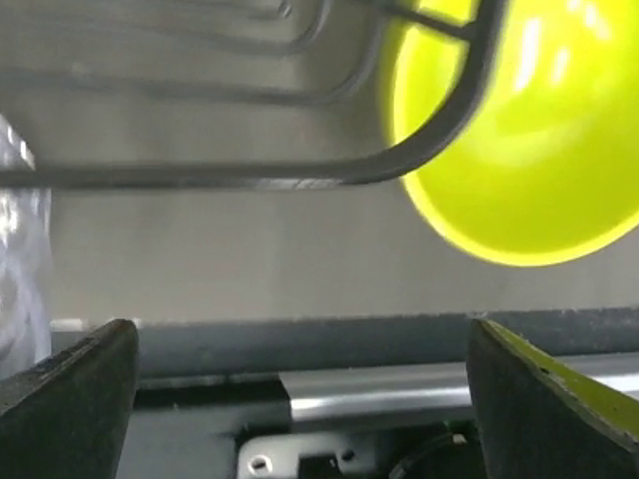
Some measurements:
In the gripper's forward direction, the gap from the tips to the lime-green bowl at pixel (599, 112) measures 96 mm.
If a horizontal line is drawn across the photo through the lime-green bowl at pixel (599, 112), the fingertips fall below it.
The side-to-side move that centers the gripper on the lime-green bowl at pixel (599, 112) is 103 mm to the right.
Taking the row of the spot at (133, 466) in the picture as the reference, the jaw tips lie above it.
